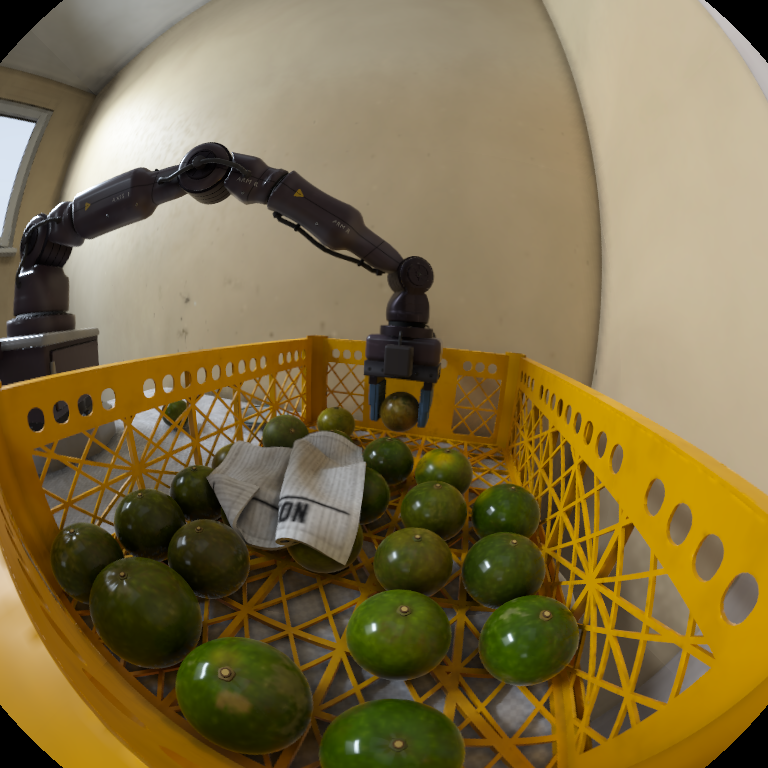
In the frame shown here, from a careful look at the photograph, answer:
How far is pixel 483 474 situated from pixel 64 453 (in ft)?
1.85

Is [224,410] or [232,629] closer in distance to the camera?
[232,629]

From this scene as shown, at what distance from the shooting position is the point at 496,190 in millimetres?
432

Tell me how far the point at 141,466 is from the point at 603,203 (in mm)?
732

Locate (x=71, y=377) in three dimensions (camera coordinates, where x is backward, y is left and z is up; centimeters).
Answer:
(-12.5, 21.1, 0.4)

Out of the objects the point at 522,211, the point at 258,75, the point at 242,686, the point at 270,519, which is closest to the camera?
the point at 242,686

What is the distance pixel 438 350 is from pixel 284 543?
0.27 metres

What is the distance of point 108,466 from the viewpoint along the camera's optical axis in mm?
157

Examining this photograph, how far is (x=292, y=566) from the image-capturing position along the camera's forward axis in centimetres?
19.1

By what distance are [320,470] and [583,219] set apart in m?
0.57

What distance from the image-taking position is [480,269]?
469 mm

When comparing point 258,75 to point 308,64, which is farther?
point 258,75

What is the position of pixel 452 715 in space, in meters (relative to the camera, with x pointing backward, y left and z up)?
(-0.081, -0.034, -0.165)

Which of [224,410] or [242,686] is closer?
[242,686]

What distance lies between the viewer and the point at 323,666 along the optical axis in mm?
115

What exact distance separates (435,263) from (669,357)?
38.9cm

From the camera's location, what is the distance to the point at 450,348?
45.7 centimetres

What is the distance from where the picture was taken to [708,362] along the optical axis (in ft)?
0.54

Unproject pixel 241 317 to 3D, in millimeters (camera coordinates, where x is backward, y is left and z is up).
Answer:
(-600, 312, 146)

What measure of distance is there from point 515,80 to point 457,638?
0.85 metres

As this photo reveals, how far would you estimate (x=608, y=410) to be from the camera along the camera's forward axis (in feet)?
0.46

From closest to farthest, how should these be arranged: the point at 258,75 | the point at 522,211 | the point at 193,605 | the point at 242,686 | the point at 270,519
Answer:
the point at 242,686
the point at 193,605
the point at 270,519
the point at 522,211
the point at 258,75

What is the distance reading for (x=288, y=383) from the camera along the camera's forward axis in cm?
59.8
